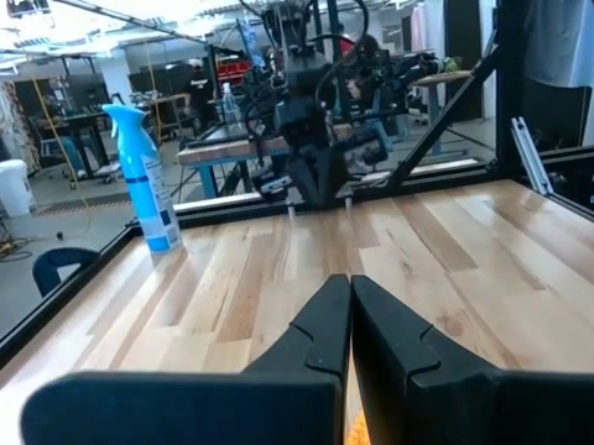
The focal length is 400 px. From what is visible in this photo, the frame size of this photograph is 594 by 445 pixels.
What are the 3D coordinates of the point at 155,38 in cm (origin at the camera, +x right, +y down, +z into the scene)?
(-135.7, -176.4, 390.8)

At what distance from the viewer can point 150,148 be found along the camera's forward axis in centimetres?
64.7

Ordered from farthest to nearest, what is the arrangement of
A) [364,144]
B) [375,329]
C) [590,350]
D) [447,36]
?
[447,36] → [364,144] → [590,350] → [375,329]

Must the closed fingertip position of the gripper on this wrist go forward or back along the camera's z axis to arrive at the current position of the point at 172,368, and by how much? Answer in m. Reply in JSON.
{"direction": "forward", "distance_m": 0.285}

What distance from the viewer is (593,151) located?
733mm

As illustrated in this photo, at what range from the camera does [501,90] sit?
27.20 inches

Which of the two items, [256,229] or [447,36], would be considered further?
[447,36]

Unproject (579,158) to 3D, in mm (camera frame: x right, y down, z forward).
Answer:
(527, -119, 718)

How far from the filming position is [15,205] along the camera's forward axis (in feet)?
13.745

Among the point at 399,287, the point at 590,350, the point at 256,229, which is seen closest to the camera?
the point at 590,350

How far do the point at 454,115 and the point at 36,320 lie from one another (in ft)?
2.329

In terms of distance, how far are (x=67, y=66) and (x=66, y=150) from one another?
99.1 cm

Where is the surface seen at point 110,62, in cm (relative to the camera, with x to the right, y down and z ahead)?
(-180.0, -155.2, 395.8)

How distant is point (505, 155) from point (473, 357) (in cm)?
76.6

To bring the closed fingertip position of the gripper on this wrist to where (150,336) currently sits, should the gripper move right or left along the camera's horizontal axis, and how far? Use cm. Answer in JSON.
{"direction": "left", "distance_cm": 17.8}

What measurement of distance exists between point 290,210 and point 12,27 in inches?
173.62

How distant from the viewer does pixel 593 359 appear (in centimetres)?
30.5

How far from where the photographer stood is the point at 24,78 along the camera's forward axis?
4204mm

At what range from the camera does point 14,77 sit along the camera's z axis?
4.177 meters

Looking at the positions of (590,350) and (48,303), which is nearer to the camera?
(590,350)

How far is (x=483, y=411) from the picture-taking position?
3.9 centimetres

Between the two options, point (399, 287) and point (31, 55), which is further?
point (31, 55)

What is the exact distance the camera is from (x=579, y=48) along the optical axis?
8.726 ft

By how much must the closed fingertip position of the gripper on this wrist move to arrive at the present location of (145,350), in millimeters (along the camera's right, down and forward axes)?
(-176, 116, 322)

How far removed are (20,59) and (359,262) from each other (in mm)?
4766

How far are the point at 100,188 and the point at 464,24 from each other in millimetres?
4436

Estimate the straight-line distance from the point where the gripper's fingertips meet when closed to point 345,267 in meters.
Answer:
0.422
